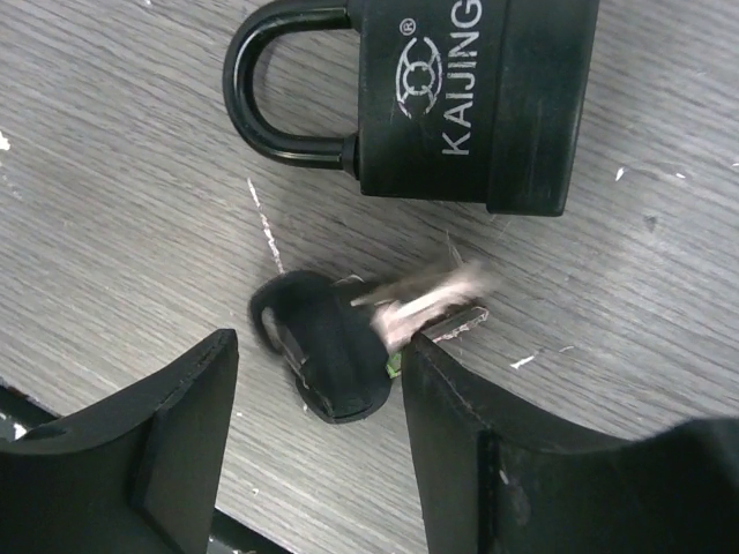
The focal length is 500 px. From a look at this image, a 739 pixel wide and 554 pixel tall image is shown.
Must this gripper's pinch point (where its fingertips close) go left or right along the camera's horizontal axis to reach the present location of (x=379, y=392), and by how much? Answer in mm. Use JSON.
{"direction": "right", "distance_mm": 19}

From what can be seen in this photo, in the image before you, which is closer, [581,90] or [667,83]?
[581,90]

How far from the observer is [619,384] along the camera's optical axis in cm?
14.7

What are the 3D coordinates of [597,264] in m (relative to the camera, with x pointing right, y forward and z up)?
(0.061, 0.139, 0.003)

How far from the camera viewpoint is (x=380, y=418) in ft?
0.543

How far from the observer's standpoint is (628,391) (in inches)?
5.81

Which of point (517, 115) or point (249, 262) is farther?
point (249, 262)

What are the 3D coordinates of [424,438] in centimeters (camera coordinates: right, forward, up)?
(1.2, 11.6, -3.7)

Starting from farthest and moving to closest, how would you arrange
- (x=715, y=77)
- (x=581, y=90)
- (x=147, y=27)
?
1. (x=147, y=27)
2. (x=715, y=77)
3. (x=581, y=90)

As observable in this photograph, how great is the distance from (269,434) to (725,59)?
16.8cm

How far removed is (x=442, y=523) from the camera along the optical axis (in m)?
0.099

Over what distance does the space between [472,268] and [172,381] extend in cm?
8.7

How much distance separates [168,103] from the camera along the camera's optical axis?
0.148 meters

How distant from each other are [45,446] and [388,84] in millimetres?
94

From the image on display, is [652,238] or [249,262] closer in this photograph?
[652,238]

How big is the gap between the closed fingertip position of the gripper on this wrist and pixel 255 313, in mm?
26

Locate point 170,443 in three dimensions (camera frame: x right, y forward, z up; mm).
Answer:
(-34, 82, -28)

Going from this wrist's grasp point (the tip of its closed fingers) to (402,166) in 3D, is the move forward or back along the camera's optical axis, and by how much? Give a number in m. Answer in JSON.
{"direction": "back", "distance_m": 0.031}

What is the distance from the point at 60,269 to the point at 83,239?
17mm

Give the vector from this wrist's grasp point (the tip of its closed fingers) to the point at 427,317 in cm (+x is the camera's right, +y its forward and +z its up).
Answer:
(3.3, 0.4, 0.8)

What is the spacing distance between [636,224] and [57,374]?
0.684 ft

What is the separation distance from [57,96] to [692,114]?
18.2cm

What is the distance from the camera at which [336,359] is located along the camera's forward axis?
0.136m

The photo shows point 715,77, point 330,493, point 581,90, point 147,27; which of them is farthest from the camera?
point 330,493

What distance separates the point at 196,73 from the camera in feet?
0.473

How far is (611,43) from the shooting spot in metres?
0.124

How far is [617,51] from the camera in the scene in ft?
0.407
